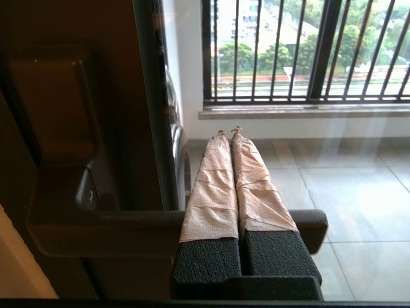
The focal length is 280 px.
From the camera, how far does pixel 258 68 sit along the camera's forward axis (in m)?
2.149

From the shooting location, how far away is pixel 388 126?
6.802 ft

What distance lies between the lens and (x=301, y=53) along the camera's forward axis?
6.757 feet

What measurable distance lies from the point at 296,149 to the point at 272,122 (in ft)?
0.910

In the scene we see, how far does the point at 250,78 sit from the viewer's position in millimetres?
2198

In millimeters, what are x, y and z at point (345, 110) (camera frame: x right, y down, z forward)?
(1022, -314, 2050)

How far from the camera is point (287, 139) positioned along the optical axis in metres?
2.217

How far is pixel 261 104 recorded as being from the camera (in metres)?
2.217

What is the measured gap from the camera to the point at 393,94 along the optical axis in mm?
2136

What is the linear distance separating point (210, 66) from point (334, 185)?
122.1 cm

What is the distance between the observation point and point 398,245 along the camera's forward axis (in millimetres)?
1447

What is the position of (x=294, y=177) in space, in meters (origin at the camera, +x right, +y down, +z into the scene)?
(0.609, 0.158, 1.901)

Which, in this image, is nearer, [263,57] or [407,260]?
[407,260]

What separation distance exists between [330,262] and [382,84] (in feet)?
4.891

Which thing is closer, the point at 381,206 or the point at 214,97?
the point at 381,206

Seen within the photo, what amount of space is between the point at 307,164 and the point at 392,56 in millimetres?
996
